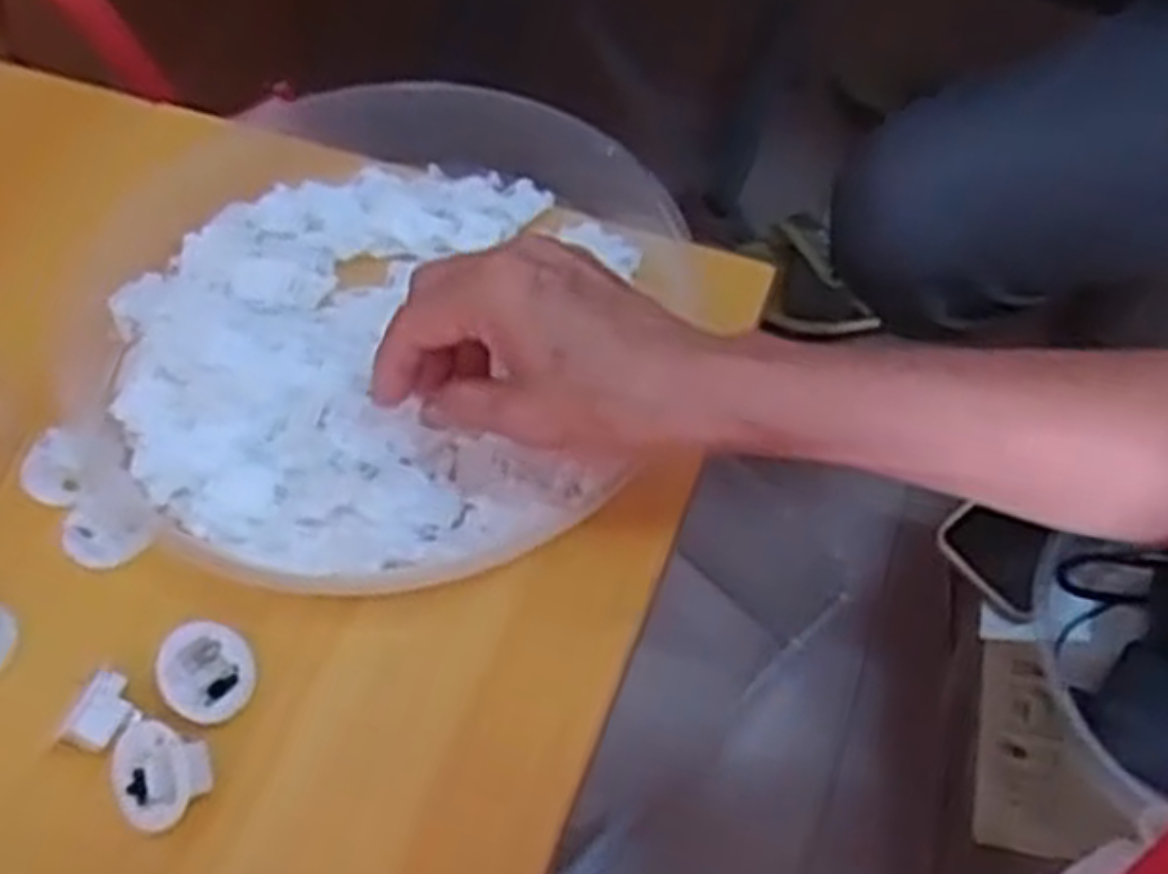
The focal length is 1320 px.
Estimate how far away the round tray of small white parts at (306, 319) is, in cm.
51.9
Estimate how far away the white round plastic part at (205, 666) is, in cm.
42.9
